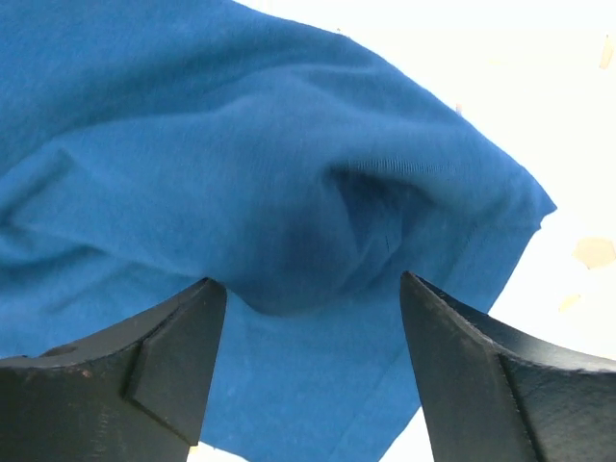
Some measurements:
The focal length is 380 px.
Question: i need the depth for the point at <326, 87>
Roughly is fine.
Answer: 14cm

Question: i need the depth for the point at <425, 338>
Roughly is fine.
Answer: 12cm

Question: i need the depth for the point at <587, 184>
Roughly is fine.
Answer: 15cm

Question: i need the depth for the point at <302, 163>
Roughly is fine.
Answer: 13cm

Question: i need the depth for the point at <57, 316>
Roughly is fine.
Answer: 18cm

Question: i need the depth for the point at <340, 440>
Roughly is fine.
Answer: 22cm

